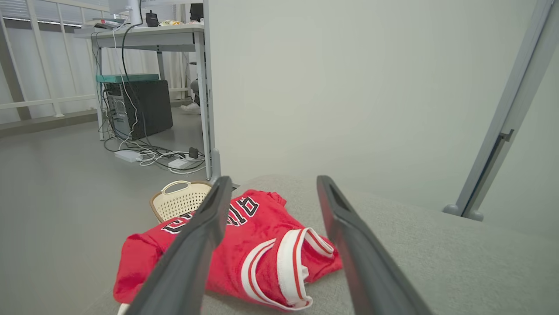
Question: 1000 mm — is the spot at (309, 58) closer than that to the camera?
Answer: Yep.

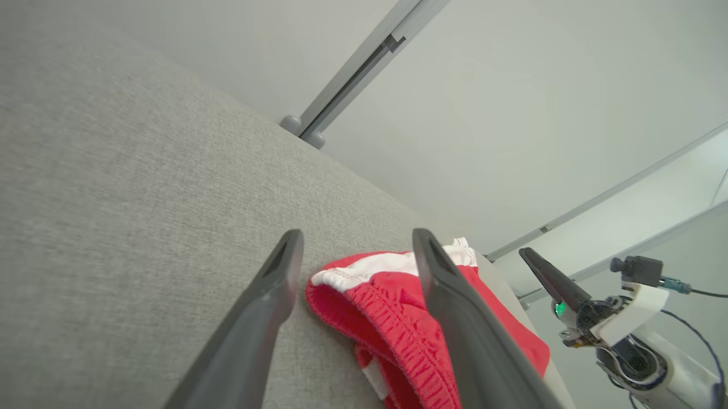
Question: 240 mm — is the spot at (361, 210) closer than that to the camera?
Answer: Nope.

